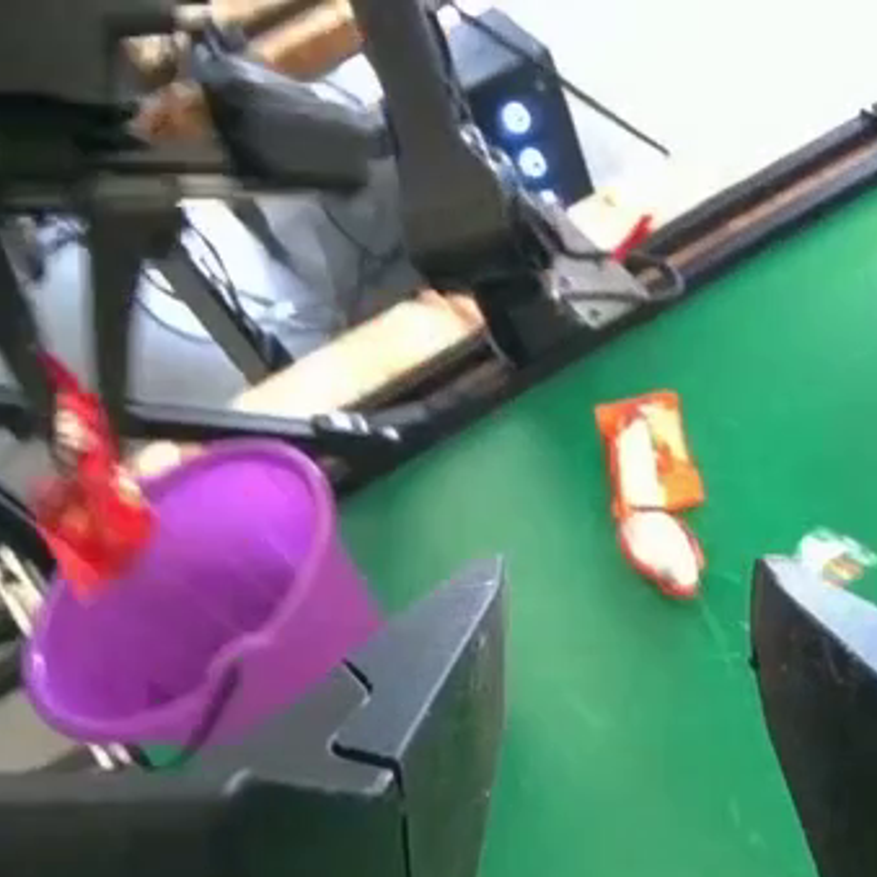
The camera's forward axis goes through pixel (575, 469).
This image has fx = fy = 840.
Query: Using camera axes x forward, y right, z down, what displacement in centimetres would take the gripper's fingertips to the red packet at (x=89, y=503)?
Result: 13.5, -15.0, -0.6
